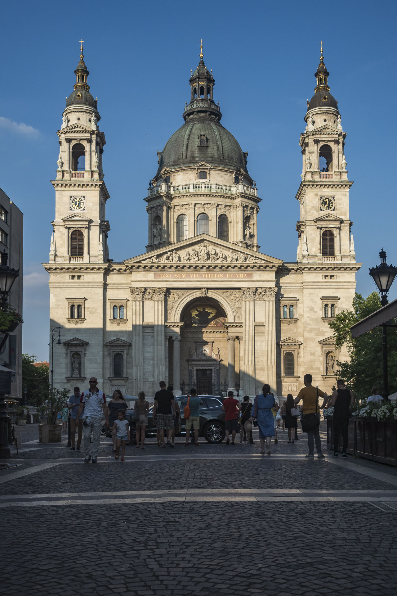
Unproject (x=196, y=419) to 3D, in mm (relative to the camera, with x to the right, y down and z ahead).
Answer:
(-66, 3961, 22359)

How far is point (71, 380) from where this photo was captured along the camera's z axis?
58.3 meters

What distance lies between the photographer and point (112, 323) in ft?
196

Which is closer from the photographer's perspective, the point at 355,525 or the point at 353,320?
the point at 355,525

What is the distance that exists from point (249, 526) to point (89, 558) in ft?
7.08

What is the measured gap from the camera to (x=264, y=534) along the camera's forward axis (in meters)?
7.55

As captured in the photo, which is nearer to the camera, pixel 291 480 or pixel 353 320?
pixel 291 480

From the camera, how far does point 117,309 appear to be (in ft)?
197

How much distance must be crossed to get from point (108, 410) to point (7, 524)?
10396 mm

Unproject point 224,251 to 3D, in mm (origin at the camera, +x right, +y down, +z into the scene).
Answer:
(2228, -4038, 59688)

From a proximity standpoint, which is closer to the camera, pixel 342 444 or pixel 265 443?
pixel 342 444

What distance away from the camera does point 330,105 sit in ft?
207

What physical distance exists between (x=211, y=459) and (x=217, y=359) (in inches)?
1819

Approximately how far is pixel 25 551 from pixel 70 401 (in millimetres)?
15100

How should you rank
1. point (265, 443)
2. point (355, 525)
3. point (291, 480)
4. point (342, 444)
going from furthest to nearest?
point (265, 443) > point (342, 444) > point (291, 480) > point (355, 525)

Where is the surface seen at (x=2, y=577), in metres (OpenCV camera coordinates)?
(-1.70, 2.43, 5.95)

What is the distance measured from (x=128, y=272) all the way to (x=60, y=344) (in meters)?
8.51

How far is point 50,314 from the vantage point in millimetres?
59375

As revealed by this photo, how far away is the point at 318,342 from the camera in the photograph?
58938 mm

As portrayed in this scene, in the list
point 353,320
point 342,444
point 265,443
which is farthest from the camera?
point 353,320

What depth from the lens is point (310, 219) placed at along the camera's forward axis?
202 feet

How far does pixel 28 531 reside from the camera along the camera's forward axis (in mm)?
7941

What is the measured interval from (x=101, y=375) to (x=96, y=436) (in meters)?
42.8
